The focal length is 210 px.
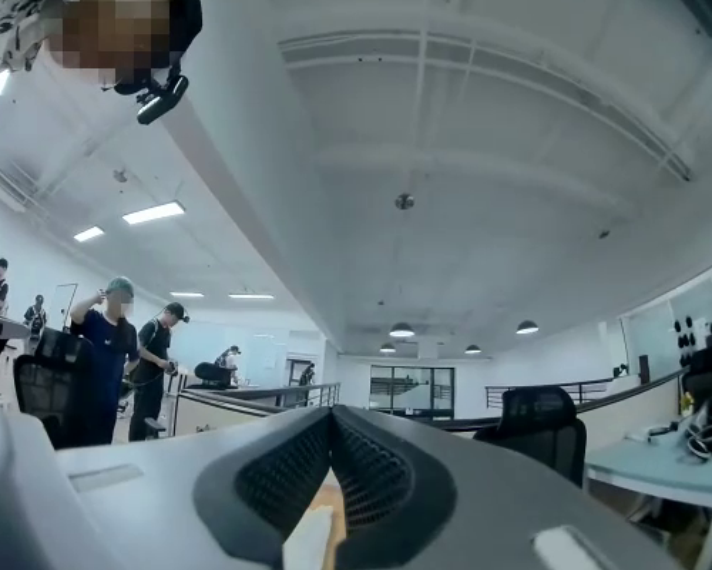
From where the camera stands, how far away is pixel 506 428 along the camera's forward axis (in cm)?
62.8

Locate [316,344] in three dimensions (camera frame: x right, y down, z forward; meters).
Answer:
(-1.045, 1.592, 5.578)

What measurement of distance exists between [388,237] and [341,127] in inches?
77.67

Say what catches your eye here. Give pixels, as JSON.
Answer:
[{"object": "shirt", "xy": [306, 545]}]

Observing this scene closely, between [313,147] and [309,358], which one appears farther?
[309,358]

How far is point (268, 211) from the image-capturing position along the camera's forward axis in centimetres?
149.7

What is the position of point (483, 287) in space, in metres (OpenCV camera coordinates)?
(3.162, 0.018, 5.016)

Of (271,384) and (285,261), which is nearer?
(285,261)

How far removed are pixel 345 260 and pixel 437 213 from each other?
1.986 meters

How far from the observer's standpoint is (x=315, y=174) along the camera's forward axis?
8.505 feet

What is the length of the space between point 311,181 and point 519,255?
4.100 meters

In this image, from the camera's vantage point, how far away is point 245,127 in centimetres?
107.4

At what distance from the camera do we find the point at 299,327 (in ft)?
18.189

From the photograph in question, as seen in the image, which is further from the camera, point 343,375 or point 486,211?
point 343,375

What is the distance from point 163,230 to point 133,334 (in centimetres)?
386.2

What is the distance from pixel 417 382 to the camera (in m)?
6.655

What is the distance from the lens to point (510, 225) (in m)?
3.209

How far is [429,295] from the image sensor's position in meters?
5.549
